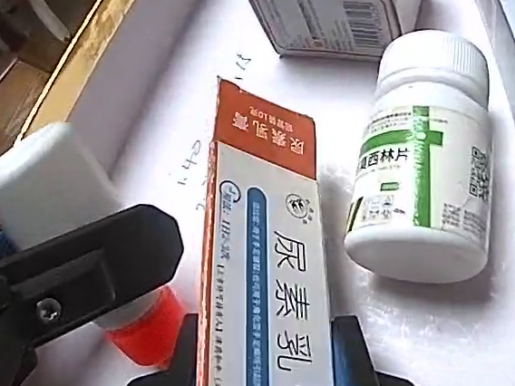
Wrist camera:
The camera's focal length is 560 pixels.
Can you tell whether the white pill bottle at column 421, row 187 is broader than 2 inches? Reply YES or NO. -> NO.
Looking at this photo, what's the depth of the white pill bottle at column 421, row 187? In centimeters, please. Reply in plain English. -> The camera sees the white pill bottle at column 421, row 187 at a depth of 11.6 centimeters.
